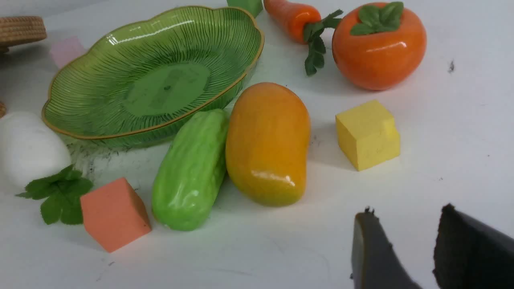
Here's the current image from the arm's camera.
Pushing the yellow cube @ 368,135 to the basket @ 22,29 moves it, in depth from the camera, farther
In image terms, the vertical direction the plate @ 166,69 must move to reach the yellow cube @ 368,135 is down.
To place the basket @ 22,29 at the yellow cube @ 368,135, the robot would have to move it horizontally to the right in the image.
